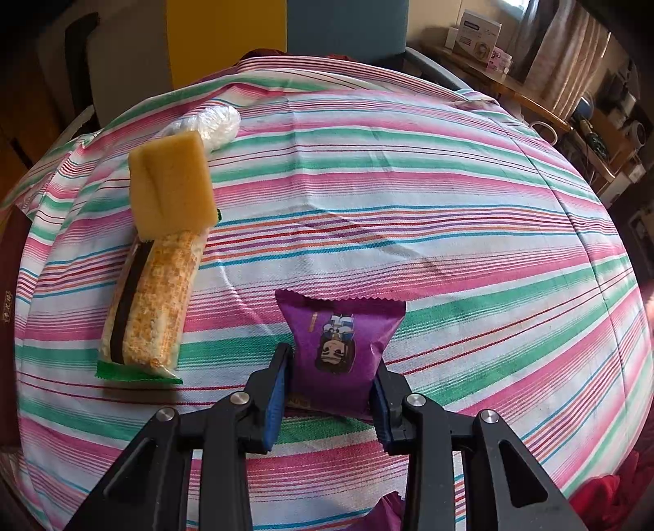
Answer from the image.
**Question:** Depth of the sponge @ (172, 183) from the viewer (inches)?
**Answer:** ~4.2 inches.

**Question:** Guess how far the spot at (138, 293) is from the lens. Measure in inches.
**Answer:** ~4.3 inches.

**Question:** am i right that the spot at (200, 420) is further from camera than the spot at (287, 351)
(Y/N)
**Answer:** N.

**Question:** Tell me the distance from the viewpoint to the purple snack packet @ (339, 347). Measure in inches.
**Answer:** ~3.9 inches.

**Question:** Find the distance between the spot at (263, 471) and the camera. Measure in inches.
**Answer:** ~3.8 inches.

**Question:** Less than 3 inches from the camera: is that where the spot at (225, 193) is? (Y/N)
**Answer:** N.

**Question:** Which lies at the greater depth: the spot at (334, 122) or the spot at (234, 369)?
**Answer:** The spot at (334, 122).

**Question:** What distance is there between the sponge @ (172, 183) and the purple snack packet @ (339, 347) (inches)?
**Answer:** ~4.6 inches.

